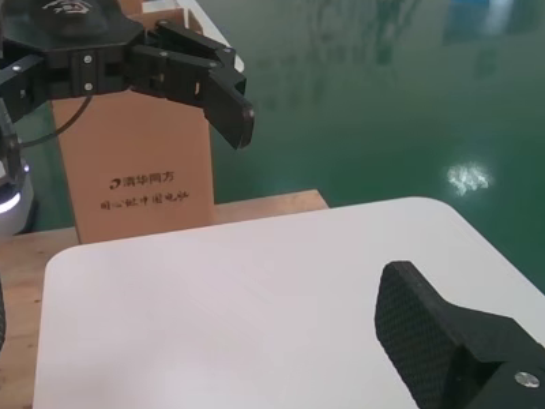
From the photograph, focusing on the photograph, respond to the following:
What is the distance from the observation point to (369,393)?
0.61m

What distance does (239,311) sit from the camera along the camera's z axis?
712 mm

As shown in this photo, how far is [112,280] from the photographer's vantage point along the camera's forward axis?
2.469 ft

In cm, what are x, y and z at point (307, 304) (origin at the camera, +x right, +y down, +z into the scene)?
(3.9, 12.1, 73.0)

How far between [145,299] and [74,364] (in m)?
0.14

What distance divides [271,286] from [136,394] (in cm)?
23.9

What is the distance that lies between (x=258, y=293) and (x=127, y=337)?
174 mm

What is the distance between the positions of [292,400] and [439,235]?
37.7cm

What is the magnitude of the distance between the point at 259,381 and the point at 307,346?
7.6cm

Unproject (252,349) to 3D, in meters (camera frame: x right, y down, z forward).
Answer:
(-0.023, 0.161, 0.655)

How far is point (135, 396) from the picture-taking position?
1.904 feet

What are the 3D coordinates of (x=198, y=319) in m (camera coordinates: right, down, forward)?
(-0.088, 0.136, 0.693)

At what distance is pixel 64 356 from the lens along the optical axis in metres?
0.62

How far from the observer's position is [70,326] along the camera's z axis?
670 millimetres

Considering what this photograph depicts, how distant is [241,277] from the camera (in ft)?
2.53

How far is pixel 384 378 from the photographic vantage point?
0.63 metres

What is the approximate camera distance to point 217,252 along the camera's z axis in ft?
2.69
